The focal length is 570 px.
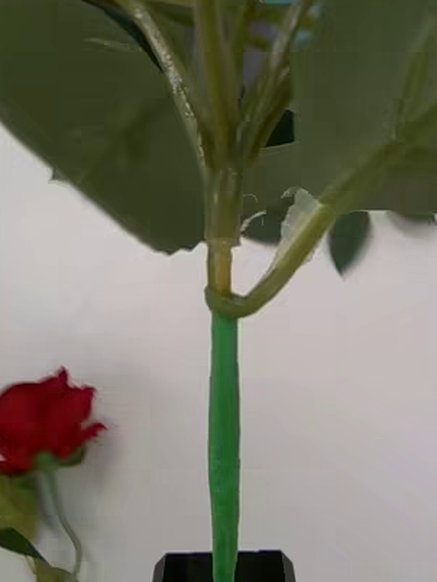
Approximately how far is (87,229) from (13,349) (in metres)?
0.119

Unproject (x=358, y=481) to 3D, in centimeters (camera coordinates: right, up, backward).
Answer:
(9.7, -13.2, -39.5)

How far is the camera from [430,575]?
0.369 meters

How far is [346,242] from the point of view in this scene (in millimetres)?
451

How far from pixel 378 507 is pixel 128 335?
0.735 ft

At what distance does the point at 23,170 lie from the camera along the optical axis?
530 millimetres

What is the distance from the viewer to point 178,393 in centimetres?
43.5

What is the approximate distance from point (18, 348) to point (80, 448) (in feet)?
0.338

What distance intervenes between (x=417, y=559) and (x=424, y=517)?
0.027 metres

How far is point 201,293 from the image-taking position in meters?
0.459

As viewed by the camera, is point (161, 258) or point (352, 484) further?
point (161, 258)

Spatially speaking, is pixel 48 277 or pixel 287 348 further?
pixel 48 277

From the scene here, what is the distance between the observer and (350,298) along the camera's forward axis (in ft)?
1.439

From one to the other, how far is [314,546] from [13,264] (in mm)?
333

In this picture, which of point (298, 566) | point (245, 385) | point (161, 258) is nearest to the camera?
point (298, 566)

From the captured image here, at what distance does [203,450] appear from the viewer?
0.418 m

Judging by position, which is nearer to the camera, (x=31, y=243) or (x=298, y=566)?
(x=298, y=566)

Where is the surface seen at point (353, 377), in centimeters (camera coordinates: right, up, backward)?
(9.9, -6.3, -41.9)

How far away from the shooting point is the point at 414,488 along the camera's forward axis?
0.388 m

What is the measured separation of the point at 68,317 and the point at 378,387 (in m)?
0.251

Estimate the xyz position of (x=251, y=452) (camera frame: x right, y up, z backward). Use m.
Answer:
(0.023, -0.117, -0.413)

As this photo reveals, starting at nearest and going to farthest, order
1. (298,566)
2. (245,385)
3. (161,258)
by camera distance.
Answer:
1. (298,566)
2. (245,385)
3. (161,258)

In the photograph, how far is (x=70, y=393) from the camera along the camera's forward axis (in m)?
0.385
